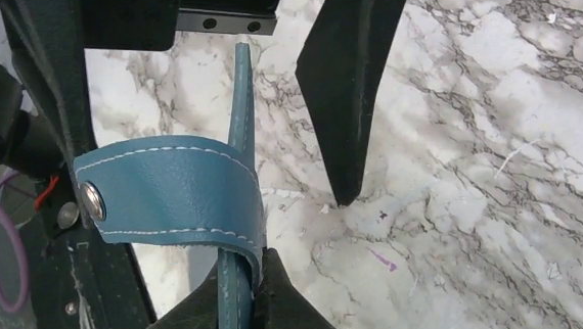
Find the distance between the surface at (x=454, y=185) and the camera. In cm, please. Number only.
=> 32.5
What's the 3D distance the surface at (x=338, y=102) to the surface at (x=122, y=311)? In cm, please. Number only.
=> 32.1
Next: the surface at (x=282, y=183) or the surface at (x=389, y=296), which is closer to the camera?
=> surface at (x=389, y=296)
Quick one: depth of the surface at (x=122, y=311)? In cm, please. Number only.
=> 39.2
In this picture, how far from the camera is the surface at (x=500, y=125)? In cm, please. Number only.
=> 33.0
